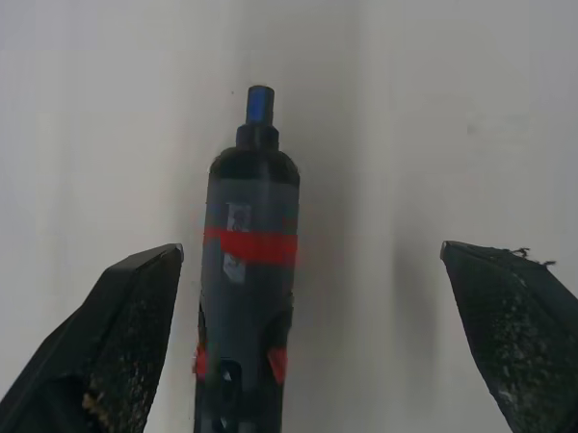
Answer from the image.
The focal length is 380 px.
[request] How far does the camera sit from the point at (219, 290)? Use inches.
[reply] 4.9 inches.
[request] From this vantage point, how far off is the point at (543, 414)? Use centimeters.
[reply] 6.5 centimeters.
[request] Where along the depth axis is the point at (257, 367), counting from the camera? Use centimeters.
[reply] 12.3 centimeters.
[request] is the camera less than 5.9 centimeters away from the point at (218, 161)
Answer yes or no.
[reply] No.
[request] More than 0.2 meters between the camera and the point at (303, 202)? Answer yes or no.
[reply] No.
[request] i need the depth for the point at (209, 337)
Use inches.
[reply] 4.9 inches.
